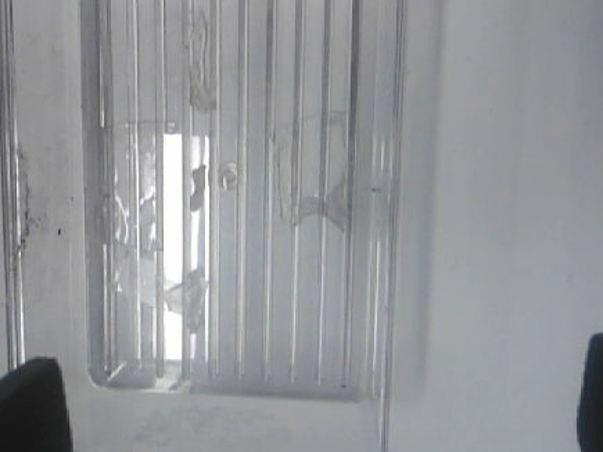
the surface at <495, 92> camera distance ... 265 mm.
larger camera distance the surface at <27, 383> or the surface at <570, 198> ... The surface at <570, 198>.
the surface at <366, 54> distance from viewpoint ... 267 mm.
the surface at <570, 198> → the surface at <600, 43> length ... 59 mm.
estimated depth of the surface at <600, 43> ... 258 mm.
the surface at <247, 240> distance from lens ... 283 mm.
